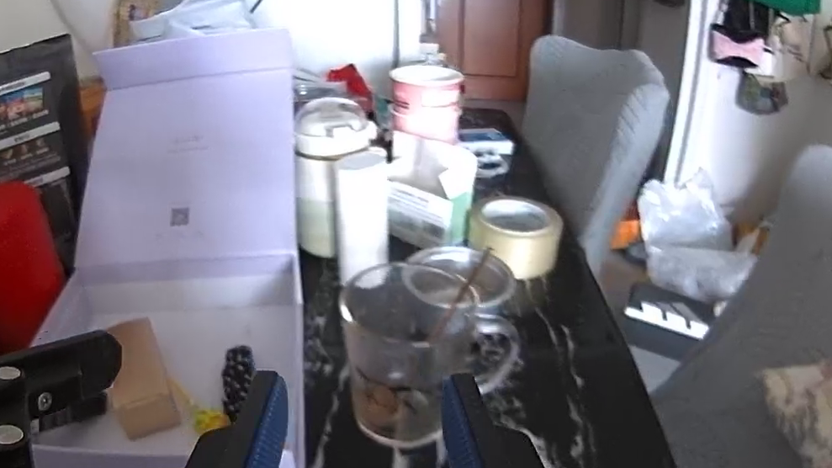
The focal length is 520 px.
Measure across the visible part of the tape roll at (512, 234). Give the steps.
True size ≈ 9.9 cm
Edge pixels: (468, 227), (557, 246)
Apparent size = √((557 − 468)² + (246 − 227)²) = 91 px
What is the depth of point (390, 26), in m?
1.038
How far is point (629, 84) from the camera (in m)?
0.636
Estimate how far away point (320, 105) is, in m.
0.527
